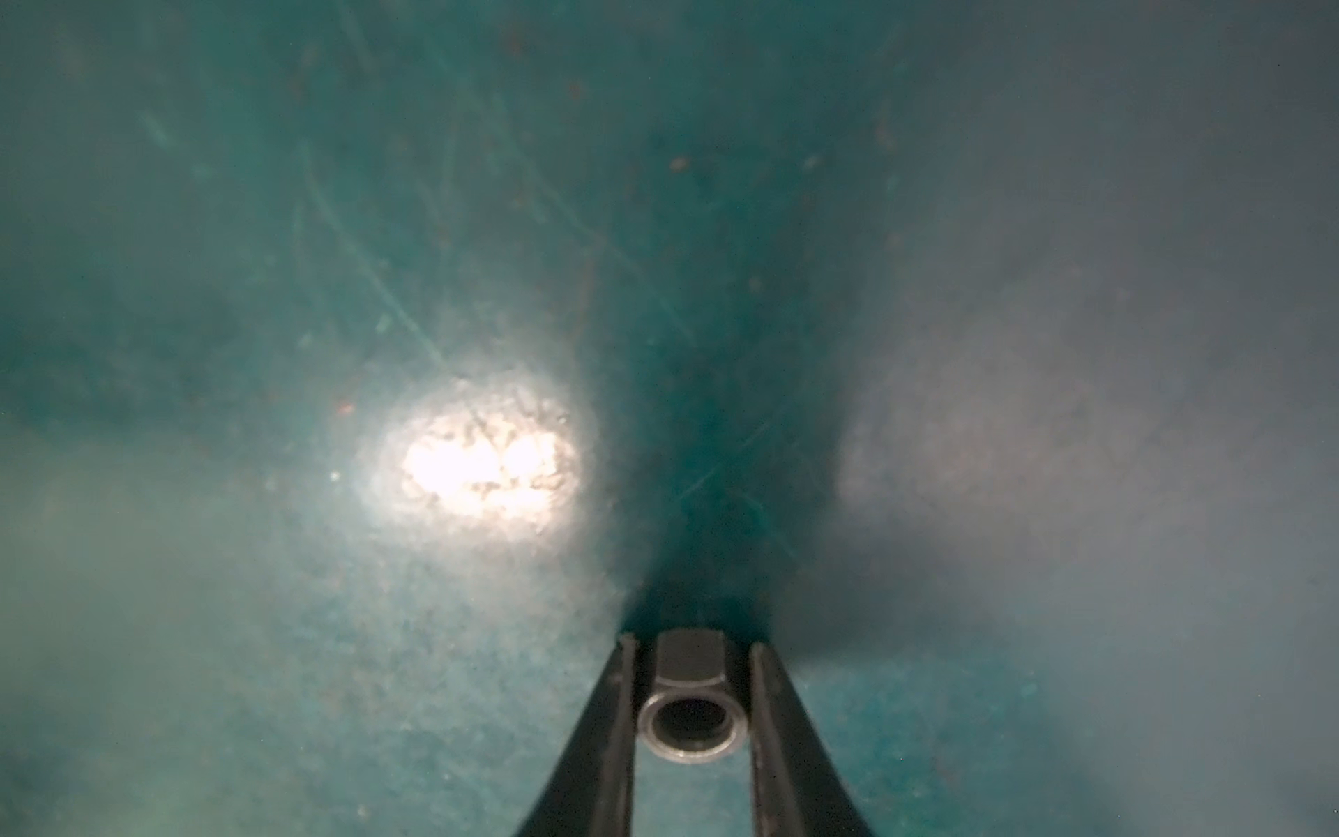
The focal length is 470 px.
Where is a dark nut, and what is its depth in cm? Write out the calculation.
Pixel: (694, 704)
Endpoints: (644, 696), (746, 696)
Size in pixels = 746 - 644 = 102 px
True size ≈ 1.8 cm
Depth = focal length * true size / size in pixels = 470 * 1.8 / 102 = 8.3 cm
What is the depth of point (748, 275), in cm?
6.7
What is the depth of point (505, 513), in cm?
8.3
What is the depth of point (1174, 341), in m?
0.070
